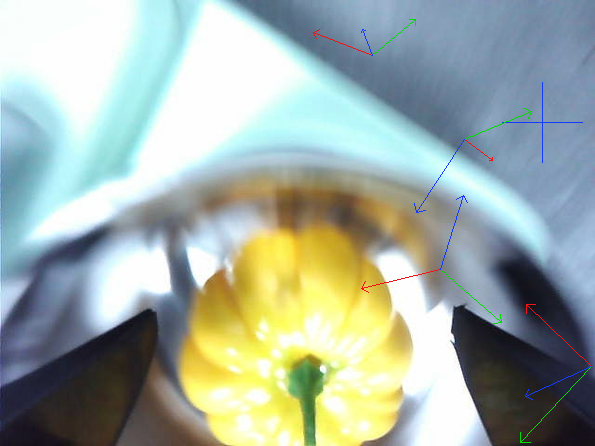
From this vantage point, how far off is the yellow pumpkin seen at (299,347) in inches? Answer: 5.2in
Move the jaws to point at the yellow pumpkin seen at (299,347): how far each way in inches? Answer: left by 0.1in, then down by 0.5in
